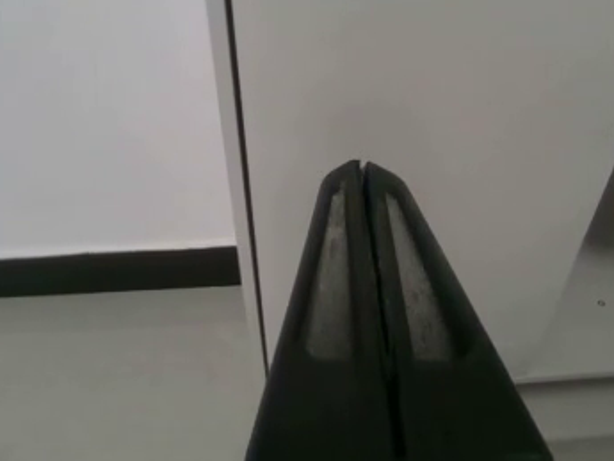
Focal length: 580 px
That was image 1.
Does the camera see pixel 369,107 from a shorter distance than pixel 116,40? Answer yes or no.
Yes.

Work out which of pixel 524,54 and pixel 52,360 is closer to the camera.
Pixel 524,54.

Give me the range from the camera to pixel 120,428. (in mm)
Approximately 650mm.

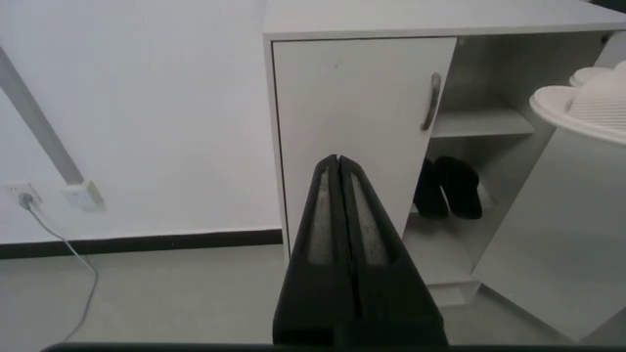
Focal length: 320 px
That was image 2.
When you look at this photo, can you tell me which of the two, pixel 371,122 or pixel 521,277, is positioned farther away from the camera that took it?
Pixel 521,277.

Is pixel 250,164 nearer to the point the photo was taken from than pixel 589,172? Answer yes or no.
No.

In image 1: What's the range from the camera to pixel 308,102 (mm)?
Approximately 303mm.

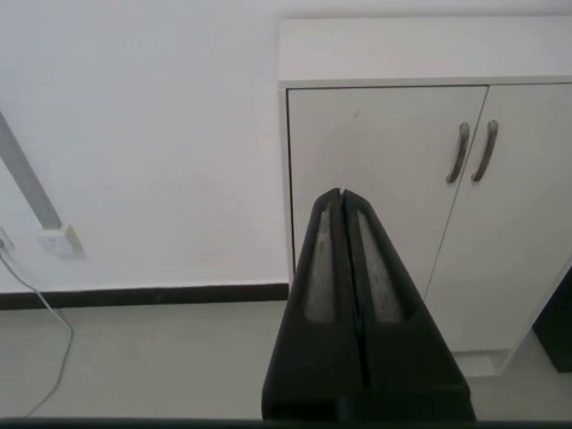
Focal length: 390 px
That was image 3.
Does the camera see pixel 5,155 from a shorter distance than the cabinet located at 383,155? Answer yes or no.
No.

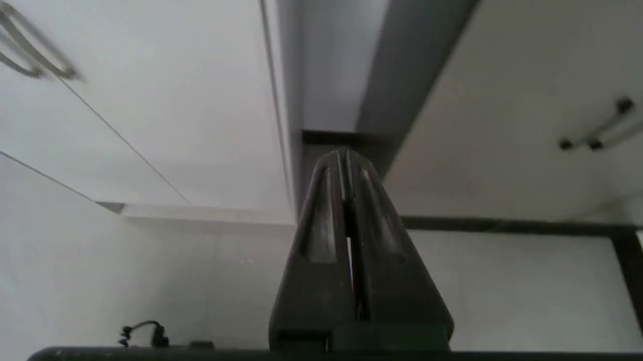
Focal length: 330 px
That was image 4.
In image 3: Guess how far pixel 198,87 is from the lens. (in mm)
Approximately 717mm.

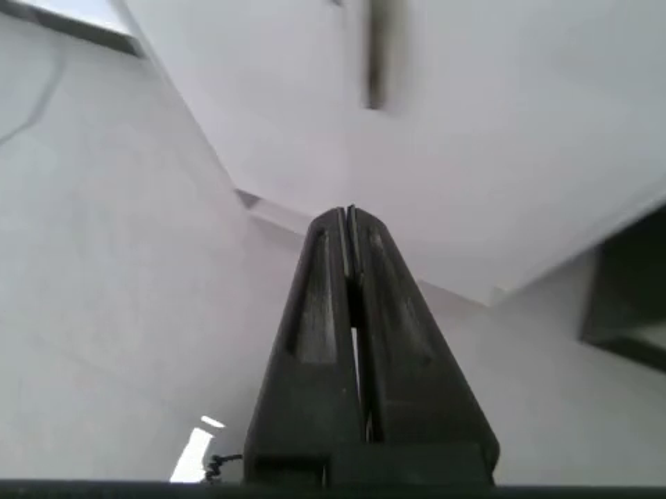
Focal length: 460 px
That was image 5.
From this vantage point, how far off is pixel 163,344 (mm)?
Approximately 901mm.

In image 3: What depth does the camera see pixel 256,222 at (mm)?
Approximately 923mm.

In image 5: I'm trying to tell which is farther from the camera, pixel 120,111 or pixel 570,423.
Pixel 120,111.

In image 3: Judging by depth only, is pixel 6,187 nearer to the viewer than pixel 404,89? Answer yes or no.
No.

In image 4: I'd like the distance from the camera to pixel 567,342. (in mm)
Approximately 1010mm.

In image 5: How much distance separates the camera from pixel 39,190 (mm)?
Approximately 1024mm.

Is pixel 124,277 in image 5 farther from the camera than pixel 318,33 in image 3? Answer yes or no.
Yes.

